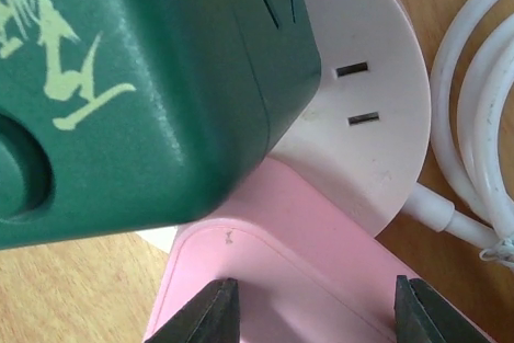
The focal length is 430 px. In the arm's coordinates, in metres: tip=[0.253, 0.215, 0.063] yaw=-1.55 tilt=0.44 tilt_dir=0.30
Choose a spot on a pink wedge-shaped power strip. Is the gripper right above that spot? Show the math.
Pink wedge-shaped power strip: at (315, 277)
Going straight down, the gripper lands at: (318, 295)
Error right in the image ≈ -0.001 m
Error up in the image ≈ 0.004 m
Image right, in the arm's axes = (cos(yaw), sin(yaw)) = (cos(-1.55), sin(-1.55)) = (0.021, -1.000)
Image up, in the arm's axes = (-sin(yaw), cos(yaw)) = (1.000, 0.021)
Move = error right * image right + error up * image up = -0.001 * (0.021, -1.000) + 0.004 * (1.000, 0.021) = (0.004, 0.001) m
Goal = tip + move = (0.253, 0.215) + (0.004, 0.001) = (0.257, 0.216) m
Distance to move = sqrt(0.004^2 + 0.001^2) = 0.004 m
Lined up (within 0.02 m)? 0.004 < 0.02, so yes
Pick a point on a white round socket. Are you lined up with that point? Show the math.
White round socket: at (356, 144)
Going straight down, the gripper lands at: (318, 295)
Error right in the image ≈ 0.008 m
Error up in the image ≈ 0.035 m
Image right, in the arm's axes = (cos(yaw), sin(yaw)) = (cos(-1.55), sin(-1.55)) = (0.021, -1.000)
Image up, in the arm's axes = (-sin(yaw), cos(yaw)) = (1.000, 0.021)
Move = error right * image right + error up * image up = 0.008 * (0.021, -1.000) + 0.035 * (1.000, 0.021) = (0.035, -0.007) m
Goal = tip + move = (0.253, 0.215) + (0.035, -0.007) = (0.288, 0.208) m
Distance to move = sqrt(0.035^2 + (-0.007)^2) = 0.036 m
Lined up (within 0.02 m)? 0.036 >= 0.02, so no
